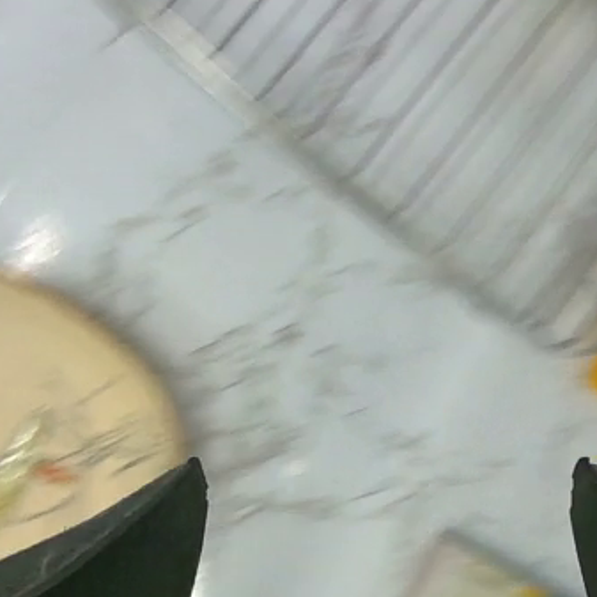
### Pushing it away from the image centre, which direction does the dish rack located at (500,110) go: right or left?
right

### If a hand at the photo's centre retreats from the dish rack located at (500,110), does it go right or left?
left

